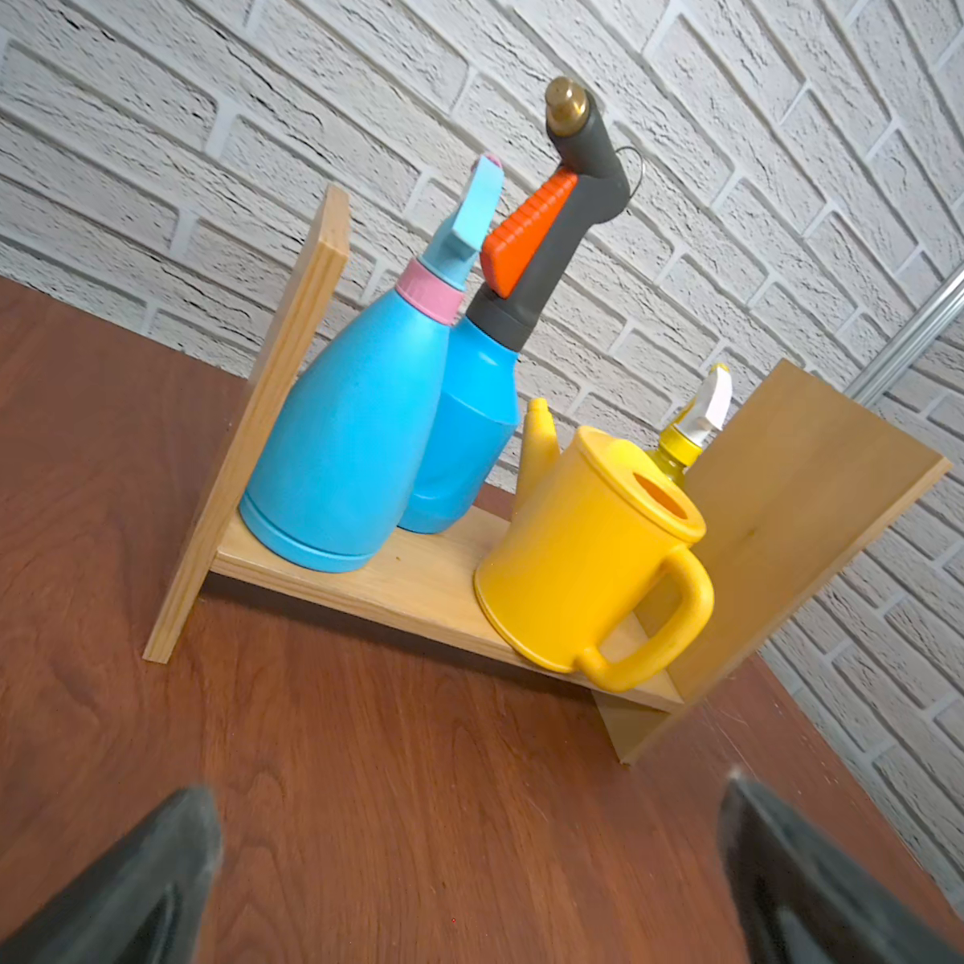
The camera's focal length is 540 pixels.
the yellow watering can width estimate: 123 millimetres
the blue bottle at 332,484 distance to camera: 268 millimetres
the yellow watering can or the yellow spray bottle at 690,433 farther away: The yellow spray bottle
